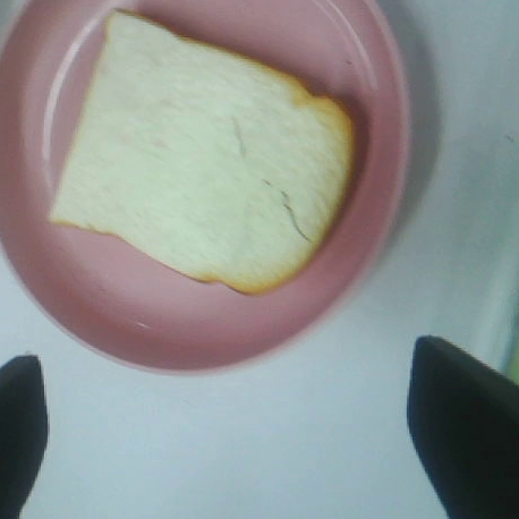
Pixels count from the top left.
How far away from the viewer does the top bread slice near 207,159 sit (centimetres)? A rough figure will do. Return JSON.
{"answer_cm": 24}

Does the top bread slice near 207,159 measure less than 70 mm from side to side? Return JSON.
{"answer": false}

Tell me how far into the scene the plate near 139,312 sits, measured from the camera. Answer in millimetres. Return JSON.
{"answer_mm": 285}

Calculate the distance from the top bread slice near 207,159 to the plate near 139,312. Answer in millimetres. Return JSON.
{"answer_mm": 90}

